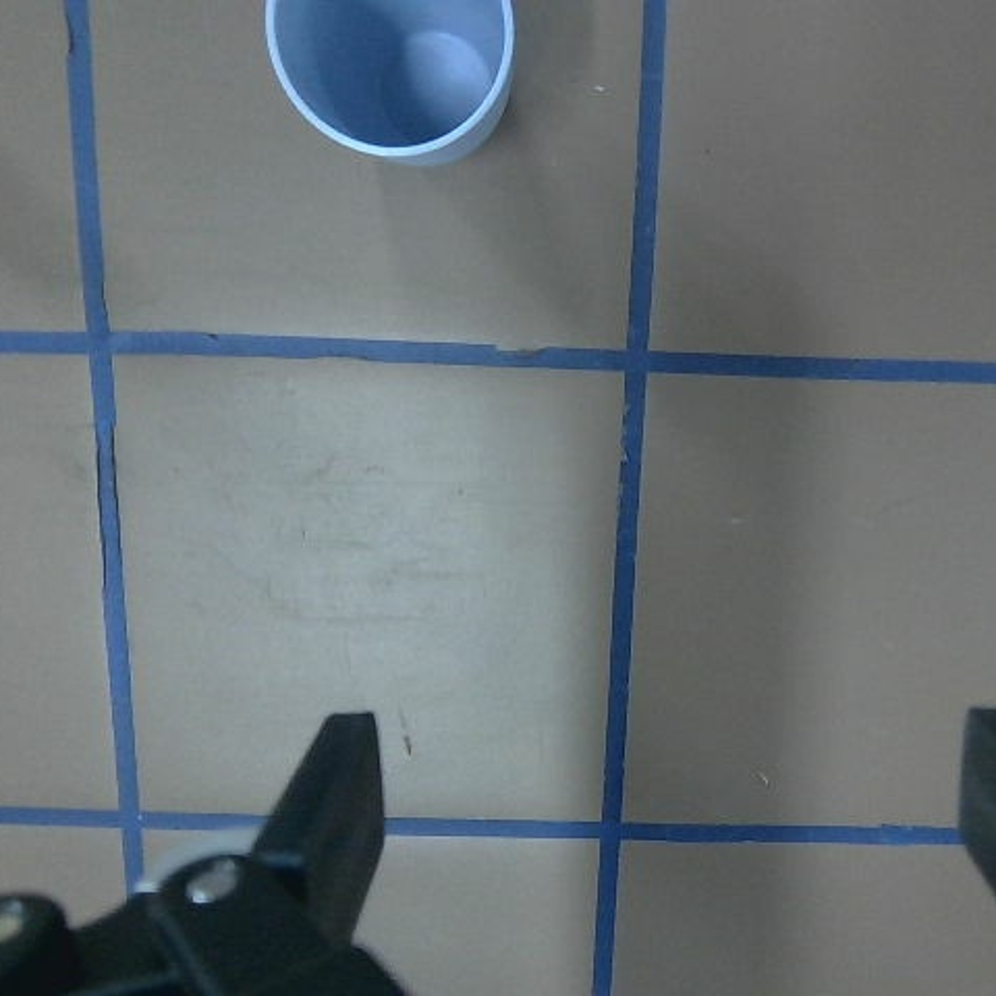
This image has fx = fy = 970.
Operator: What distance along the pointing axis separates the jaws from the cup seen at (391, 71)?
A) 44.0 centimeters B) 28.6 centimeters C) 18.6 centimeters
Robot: B) 28.6 centimeters
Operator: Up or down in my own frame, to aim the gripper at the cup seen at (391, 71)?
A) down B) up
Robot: B) up
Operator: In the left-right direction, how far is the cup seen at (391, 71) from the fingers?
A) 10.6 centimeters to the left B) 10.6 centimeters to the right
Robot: A) 10.6 centimeters to the left
